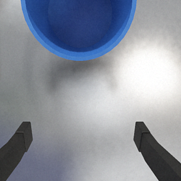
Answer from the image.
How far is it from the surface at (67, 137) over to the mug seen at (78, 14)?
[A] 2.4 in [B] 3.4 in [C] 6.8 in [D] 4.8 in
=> [C] 6.8 in
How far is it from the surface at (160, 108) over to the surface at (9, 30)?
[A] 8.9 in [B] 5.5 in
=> [A] 8.9 in
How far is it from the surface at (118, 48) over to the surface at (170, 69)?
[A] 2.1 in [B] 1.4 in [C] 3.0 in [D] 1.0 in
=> [C] 3.0 in
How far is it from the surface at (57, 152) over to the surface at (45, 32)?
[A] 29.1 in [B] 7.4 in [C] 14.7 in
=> [B] 7.4 in
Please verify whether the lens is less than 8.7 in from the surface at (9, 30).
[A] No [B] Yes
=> [B] Yes
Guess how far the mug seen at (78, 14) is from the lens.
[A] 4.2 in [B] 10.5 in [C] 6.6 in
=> [C] 6.6 in
